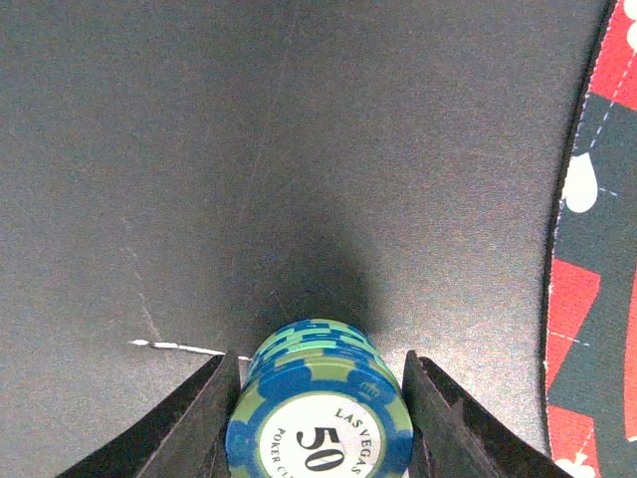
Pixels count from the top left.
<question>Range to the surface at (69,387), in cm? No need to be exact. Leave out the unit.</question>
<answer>11</answer>
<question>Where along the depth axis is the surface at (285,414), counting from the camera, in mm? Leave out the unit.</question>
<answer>76</answer>
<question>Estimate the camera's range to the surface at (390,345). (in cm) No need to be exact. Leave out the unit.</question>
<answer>11</answer>
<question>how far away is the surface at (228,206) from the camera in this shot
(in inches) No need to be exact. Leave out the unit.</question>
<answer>4</answer>
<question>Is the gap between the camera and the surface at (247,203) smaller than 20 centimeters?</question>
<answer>Yes</answer>
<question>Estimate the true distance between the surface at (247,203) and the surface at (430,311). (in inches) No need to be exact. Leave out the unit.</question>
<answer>2</answer>
